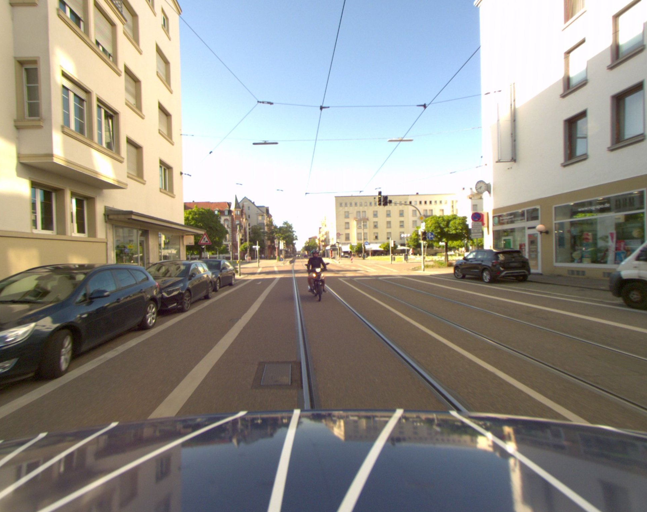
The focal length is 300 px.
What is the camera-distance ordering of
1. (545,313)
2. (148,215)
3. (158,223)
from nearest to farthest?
(545,313)
(158,223)
(148,215)

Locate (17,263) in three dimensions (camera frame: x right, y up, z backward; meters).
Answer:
(-8.24, -0.21, -7.46)

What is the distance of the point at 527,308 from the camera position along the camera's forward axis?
8945mm

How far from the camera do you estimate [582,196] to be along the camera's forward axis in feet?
46.8

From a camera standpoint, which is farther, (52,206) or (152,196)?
(152,196)

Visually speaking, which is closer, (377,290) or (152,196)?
(377,290)

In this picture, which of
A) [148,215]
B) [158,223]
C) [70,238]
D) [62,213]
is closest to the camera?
[62,213]

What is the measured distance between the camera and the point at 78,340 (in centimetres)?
415

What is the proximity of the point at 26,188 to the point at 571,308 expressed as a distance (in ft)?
51.0

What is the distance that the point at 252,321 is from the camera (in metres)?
7.57

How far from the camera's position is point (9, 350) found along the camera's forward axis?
317cm

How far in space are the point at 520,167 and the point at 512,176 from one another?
2.53 feet

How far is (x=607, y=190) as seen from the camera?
43.3ft

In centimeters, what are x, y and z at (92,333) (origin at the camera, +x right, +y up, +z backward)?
(-365, -122, -447)

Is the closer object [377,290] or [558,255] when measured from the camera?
[377,290]

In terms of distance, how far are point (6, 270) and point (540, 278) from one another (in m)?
20.8

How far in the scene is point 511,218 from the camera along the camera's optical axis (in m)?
20.5

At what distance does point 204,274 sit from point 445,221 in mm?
21806

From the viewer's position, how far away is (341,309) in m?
9.29

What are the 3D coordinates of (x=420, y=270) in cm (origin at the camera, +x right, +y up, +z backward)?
(743, -119, -2456)

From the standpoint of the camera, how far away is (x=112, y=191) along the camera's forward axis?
428 inches

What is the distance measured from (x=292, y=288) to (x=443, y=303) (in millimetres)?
6805

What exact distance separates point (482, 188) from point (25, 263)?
22.6 meters
